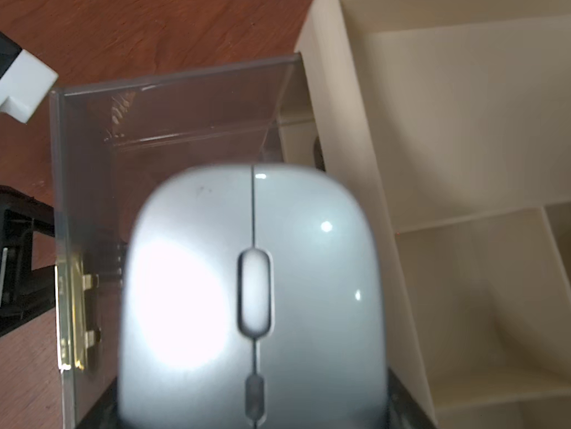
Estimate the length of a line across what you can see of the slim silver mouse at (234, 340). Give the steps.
Physical size: about 5.4 cm
Edges: (120, 341), (383, 339)
Apparent size = sqrt((383 - 120)^2 + (341 - 339)^2) = 263 px
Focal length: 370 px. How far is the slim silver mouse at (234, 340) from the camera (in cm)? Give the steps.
Depth = focal length * physical size / apparent size = 370 * 5.4 / 263 = 7.6 cm
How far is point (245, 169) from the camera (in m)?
0.085
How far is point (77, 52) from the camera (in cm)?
39.1
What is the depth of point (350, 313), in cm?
7.7
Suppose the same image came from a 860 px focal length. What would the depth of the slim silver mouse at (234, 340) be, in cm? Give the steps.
Depth = focal length * physical size / apparent size = 860 * 5.4 / 263 = 17.7 cm
